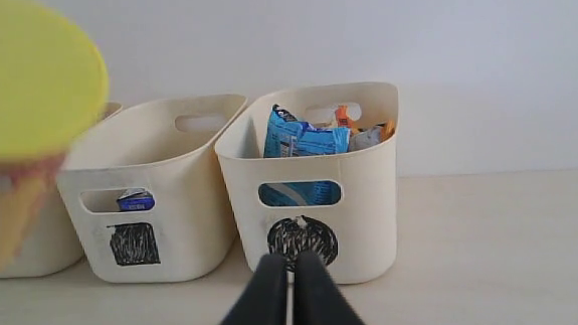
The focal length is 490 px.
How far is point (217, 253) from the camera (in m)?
0.547
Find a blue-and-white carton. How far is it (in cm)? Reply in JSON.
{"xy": [136, 199], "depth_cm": 50.2}
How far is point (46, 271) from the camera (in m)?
0.588
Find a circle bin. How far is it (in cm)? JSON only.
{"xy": [363, 226], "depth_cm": 45.9}
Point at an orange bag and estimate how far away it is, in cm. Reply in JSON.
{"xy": [342, 117], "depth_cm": 59.3}
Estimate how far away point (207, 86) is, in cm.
69.3
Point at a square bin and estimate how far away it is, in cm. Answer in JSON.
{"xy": [157, 186], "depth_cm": 48.3}
